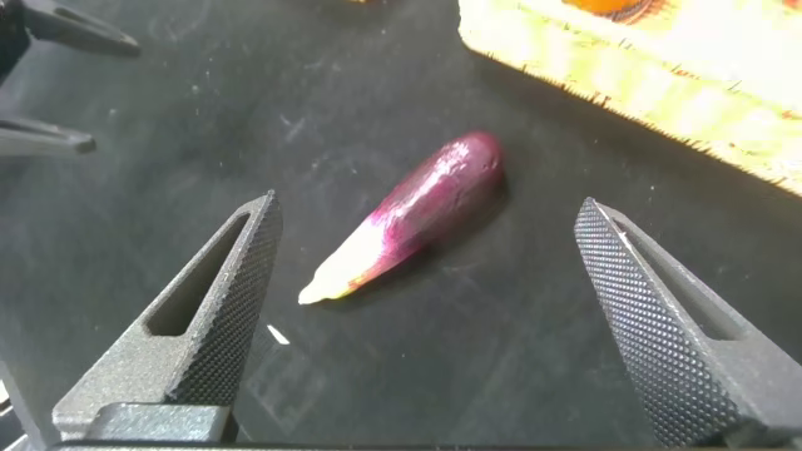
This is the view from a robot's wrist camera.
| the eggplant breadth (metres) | 0.040 |
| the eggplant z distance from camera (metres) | 0.257 |
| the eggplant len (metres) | 0.164 |
